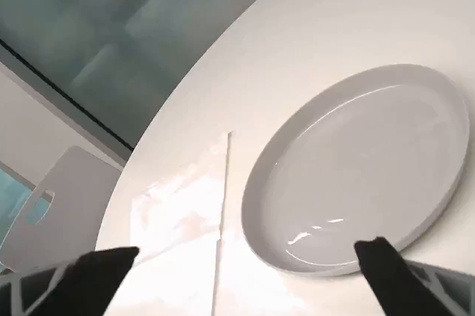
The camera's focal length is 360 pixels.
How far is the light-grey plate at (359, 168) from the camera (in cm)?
24.7
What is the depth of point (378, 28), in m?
0.378
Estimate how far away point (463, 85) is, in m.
0.245
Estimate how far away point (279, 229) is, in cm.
28.3
